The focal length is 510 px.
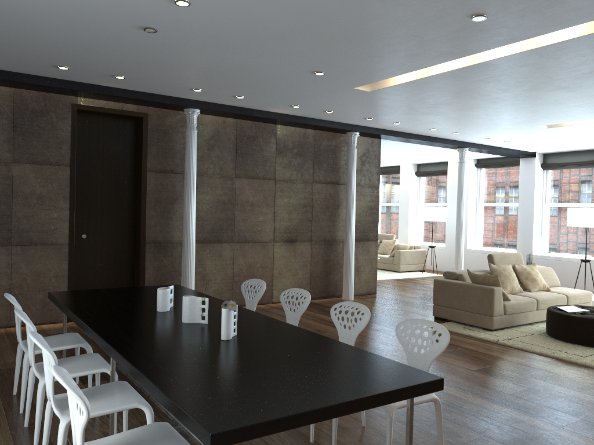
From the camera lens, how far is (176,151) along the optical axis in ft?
24.1

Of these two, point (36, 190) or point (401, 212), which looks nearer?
point (36, 190)

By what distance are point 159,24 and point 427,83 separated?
3.09m

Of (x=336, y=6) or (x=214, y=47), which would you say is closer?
(x=336, y=6)

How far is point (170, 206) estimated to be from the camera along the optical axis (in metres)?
7.33

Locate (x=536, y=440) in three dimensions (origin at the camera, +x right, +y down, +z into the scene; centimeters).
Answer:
(161, 147, 346)

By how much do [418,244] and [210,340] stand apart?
12.2m

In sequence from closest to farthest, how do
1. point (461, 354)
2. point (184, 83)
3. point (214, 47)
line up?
1. point (214, 47)
2. point (461, 354)
3. point (184, 83)

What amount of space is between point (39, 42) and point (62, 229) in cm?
259

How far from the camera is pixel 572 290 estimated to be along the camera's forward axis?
8.08m

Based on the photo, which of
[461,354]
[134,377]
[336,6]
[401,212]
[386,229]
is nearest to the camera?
[134,377]

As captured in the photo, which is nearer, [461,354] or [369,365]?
[369,365]

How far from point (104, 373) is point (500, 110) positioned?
6.00 m

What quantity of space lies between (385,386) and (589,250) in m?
10.5

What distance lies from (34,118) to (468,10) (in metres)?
5.17

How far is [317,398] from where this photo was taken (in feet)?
6.95

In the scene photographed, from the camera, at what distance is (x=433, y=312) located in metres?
7.42

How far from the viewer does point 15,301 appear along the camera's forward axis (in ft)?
12.2

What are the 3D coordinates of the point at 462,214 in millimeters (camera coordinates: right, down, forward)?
(3380, -160, 10499)

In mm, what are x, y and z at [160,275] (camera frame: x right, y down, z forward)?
(-1932, 751, 7276)

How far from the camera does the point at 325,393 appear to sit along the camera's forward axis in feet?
7.16

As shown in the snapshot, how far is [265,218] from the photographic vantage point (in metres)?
8.22

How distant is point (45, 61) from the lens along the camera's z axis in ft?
17.6
